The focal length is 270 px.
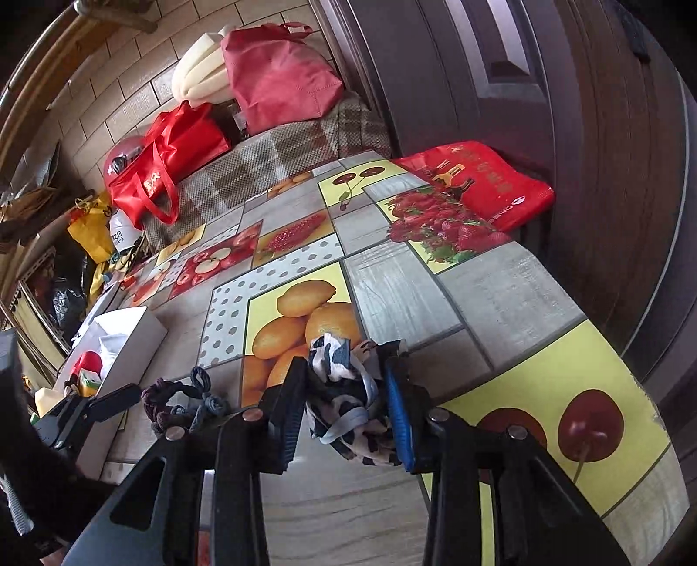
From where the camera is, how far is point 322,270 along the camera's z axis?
243 millimetres

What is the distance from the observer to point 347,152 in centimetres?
56.1

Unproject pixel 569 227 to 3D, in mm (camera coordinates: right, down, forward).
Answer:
(386, -115, 331)

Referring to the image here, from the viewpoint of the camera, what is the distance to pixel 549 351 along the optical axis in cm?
11.2

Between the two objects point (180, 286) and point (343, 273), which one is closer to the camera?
point (343, 273)

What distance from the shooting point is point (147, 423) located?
0.571 ft

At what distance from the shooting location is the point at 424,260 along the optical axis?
0.656 ft

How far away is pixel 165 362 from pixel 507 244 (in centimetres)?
33.5

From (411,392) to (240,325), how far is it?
183 millimetres

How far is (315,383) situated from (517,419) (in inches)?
3.84

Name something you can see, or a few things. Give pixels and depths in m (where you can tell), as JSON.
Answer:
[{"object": "blue-and-white knotted fabric ball", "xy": [340, 405], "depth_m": 0.101}, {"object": "dark door", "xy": [566, 109]}, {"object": "plaid-covered bench", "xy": [279, 153], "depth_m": 0.564}]

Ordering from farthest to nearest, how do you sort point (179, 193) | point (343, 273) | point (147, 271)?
point (179, 193)
point (147, 271)
point (343, 273)

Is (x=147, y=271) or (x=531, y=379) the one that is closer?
(x=531, y=379)

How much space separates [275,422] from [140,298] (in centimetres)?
48.6

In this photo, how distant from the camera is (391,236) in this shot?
24.1 cm

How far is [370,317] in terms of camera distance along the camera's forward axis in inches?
7.12

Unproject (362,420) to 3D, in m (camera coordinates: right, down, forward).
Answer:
(0.007, 0.049, 0.097)

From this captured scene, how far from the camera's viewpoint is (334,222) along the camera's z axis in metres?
0.304
